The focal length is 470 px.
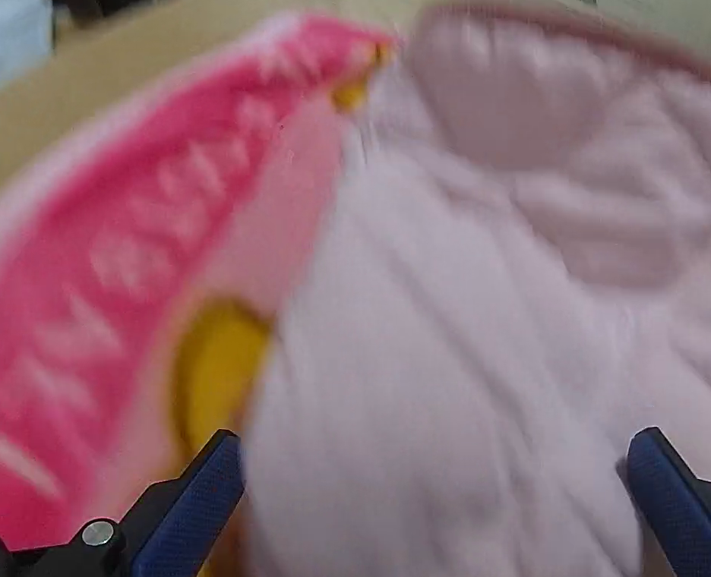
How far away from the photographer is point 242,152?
0.31 m

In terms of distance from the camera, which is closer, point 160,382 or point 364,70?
point 160,382

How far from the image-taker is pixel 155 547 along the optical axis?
7.1 cm

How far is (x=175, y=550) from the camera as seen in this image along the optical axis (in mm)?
78

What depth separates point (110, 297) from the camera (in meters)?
0.20

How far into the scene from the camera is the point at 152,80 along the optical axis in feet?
1.32

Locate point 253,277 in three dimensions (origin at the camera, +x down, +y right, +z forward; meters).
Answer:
(-0.006, -0.052, 0.234)

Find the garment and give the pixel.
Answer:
(550,318)

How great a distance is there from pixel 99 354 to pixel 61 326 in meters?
0.03

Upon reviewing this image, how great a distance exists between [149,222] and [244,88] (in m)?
0.17

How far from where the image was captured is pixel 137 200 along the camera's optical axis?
0.26 m

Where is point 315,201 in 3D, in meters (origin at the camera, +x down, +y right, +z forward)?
(-0.054, -0.026, 0.290)

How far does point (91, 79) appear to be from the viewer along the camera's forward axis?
1.302ft

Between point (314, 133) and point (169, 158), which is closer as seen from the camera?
point (169, 158)

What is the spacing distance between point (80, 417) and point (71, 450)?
0.57 inches

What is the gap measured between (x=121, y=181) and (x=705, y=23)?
9.607 ft

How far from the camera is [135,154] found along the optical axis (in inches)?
10.86

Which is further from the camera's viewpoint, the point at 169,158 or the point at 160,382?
the point at 169,158
